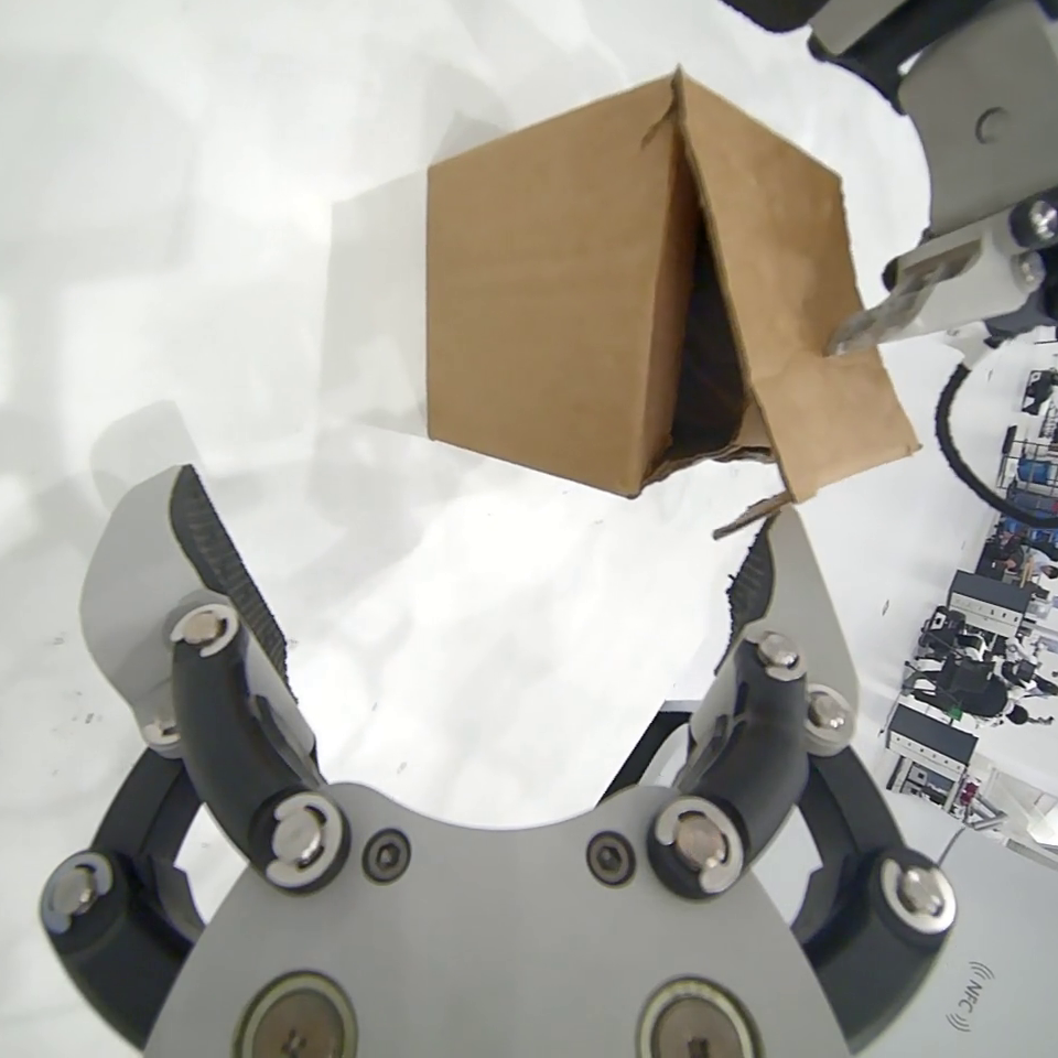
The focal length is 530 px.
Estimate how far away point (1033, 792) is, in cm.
484.4
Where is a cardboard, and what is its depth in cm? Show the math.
Position in the image: (640, 271)
Opposite edges: (574, 111), (682, 466)
Size in pixels = sqrt((682 - 574)**2 + (466 - 111)**2) = 371 px
Real size ~ 8.0 cm
Distance from the camera = focal length * real size / size in pixels = 530 * 8.0 / 371 = 11.4 cm
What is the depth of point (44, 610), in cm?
11.6
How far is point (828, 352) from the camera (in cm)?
12.0
